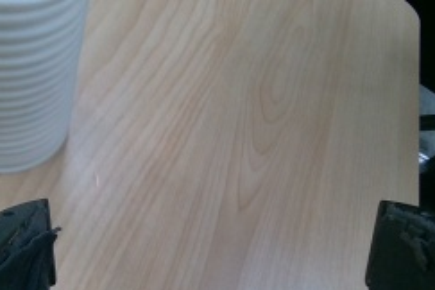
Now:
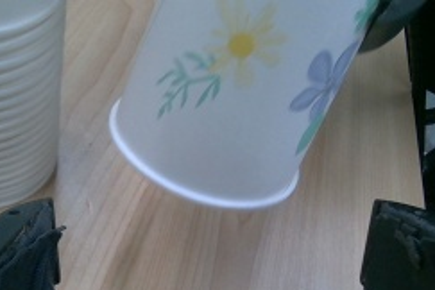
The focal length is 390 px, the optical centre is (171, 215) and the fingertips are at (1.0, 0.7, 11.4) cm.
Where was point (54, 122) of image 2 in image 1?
[70, 93]
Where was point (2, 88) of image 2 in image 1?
[24, 57]
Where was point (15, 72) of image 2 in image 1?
[38, 42]
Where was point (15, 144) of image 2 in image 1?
[31, 111]
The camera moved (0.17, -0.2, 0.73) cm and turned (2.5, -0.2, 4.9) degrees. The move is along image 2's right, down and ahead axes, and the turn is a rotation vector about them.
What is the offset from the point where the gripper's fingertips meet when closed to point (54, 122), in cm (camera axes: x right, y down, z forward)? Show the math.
In image 1: (70, 93)
Lens distortion: small
Without the rotation = (70, 93) rotated by (-2.5, 0.2, -4.9) degrees = (63, 120)
Disparity in x = 63 - 54 = 9 px, too small to triangulate
Estimated depth: about 17.2 cm
Right of the camera = (x - centre x) * depth / focal length = (54 - 171) * 17.2 / 390 = -5.2 cm
Down from the camera = (y - centre y) * depth / focal length = (122 - 215) * 17.2 / 390 = -4.1 cm
Offset = (right, down, depth) - fingertips = (-5.2, -4.1, 17.2) - (1.0, 0.7, 11.4) = (-6.2, -4.8, 5.8) cm
Between the fingers? no
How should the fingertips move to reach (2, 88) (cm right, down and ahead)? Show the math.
In image 1: (24, 57)
Lens distortion: small
Without the rotation = (24, 57) rotated by (-2.5, 0.2, -4.9) degrees = (16, 89)
Disparity in x = 16 - 2 = 14 px
Pixels from centre = 16 - 171 = -155 px
Depth = (focal length * move right - pixels from centre * move ahead) / disparity = (390 * 0.17 - (-155) * 0.73) / 14 = (66.3 - (-113.15)) / 14 = 179.45 / 14 = 12.8 cm
Right of the camera = (x - centre x) * depth / focal length = (2 - 171) * 12.8 / 390 = -5.5 cm
Down from the camera = (y - centre y) * depth / focal length = (88 - 215) * 12.8 / 390 = -4.2 cm
Offset = (right, down, depth) - fingertips = (-5.5, -4.2, 12.8) - (1.0, 0.7, 11.4) = (-6.5, -4.9, 1.4) cm
Between the fingers? no
